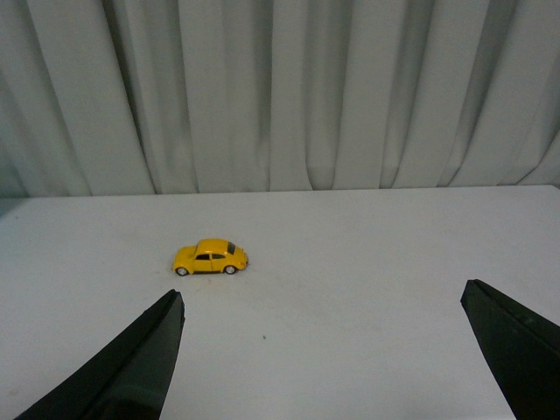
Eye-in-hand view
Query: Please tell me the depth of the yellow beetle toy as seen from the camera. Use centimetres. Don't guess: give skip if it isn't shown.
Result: 47.3 cm
